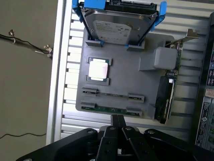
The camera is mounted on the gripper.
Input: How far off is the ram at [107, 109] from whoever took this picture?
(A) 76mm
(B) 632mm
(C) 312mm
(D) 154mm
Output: C
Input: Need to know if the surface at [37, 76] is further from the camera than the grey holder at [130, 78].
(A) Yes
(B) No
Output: A
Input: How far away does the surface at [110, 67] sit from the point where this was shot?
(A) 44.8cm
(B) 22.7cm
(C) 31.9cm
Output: C
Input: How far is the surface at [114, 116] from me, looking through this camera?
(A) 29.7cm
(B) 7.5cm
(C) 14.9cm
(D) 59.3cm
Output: C
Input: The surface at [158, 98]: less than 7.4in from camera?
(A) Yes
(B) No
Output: B
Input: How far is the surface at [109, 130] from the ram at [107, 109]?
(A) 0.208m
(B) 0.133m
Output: A
